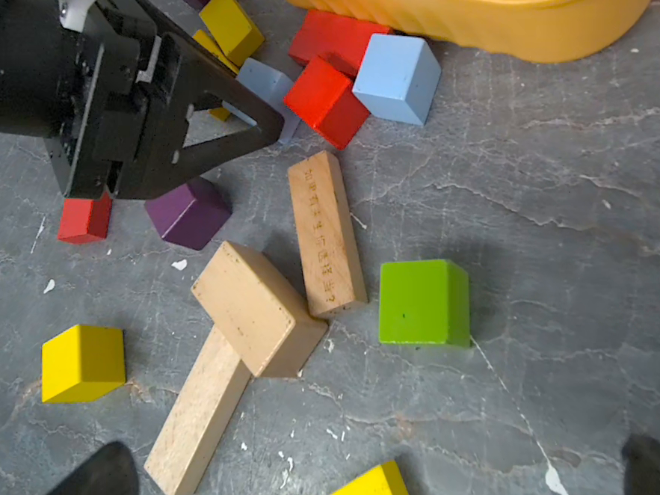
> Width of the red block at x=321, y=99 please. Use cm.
3.9 centimeters.
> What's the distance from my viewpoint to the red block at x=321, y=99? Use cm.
24.9 centimeters.
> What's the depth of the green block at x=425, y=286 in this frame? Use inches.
7.7 inches.
